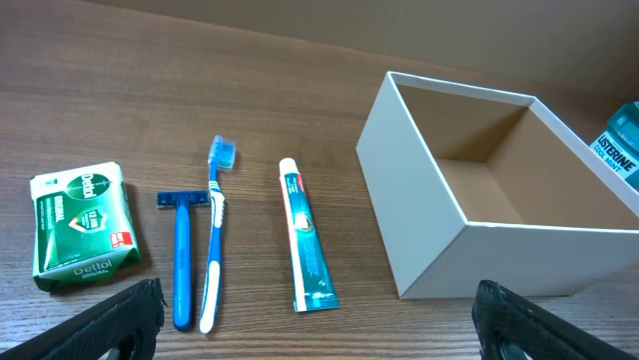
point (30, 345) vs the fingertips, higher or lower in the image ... lower
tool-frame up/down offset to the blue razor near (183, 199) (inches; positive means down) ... 2.4
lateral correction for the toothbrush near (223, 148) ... left
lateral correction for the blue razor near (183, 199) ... left
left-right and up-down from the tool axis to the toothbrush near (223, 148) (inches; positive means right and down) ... (-3.8, 1.6)
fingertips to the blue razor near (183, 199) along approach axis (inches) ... 6.5
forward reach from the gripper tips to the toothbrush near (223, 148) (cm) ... 23.3
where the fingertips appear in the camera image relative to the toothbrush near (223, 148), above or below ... below
